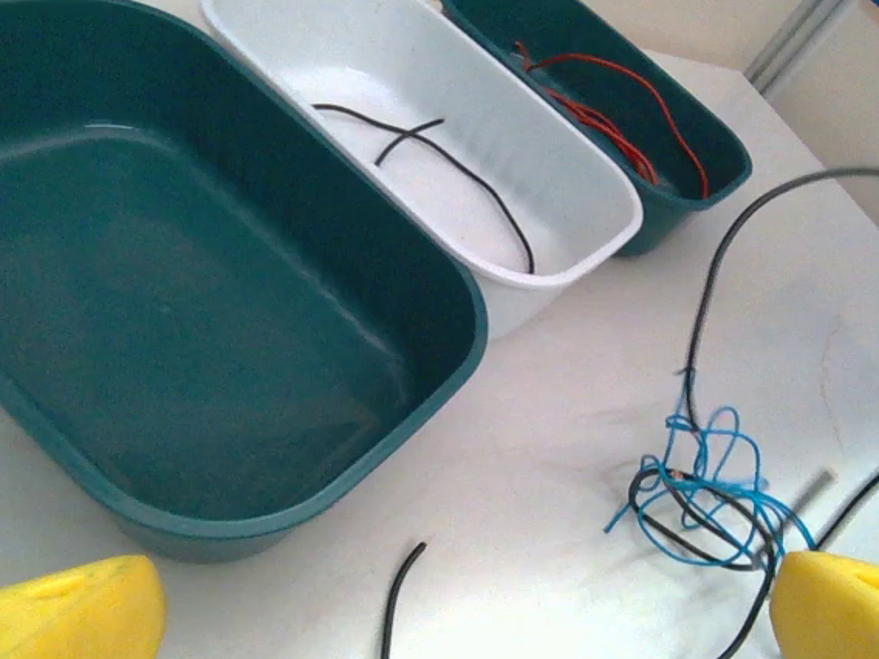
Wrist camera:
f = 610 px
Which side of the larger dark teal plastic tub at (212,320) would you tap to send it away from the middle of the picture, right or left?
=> right
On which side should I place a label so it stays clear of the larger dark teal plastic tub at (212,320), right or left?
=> right
